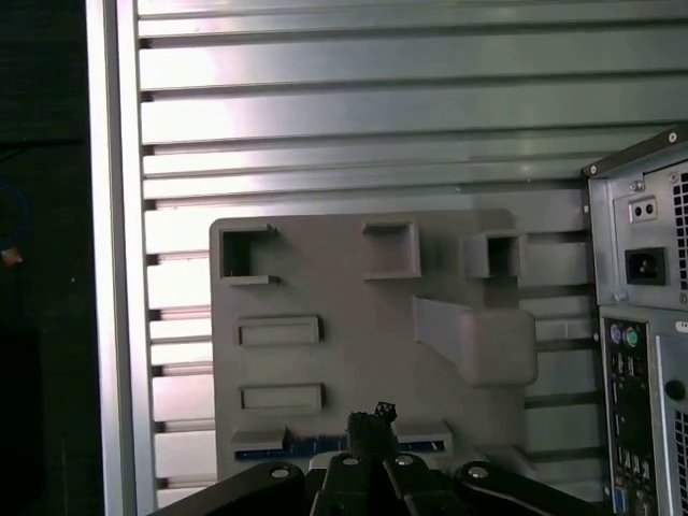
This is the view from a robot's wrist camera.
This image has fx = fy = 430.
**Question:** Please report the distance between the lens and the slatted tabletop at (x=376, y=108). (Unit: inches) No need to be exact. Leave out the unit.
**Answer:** 12

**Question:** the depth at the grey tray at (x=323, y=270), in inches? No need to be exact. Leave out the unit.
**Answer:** 12

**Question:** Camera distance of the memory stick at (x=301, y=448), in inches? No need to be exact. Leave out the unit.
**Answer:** 11

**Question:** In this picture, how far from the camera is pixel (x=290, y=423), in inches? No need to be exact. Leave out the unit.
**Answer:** 12

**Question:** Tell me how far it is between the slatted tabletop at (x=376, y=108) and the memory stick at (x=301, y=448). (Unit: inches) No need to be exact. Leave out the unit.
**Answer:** 10

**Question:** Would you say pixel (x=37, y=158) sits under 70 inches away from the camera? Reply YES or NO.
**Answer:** YES.

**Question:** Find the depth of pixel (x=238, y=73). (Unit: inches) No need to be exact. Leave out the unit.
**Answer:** 12

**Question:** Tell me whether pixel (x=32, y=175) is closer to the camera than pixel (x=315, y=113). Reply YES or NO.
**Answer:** NO.

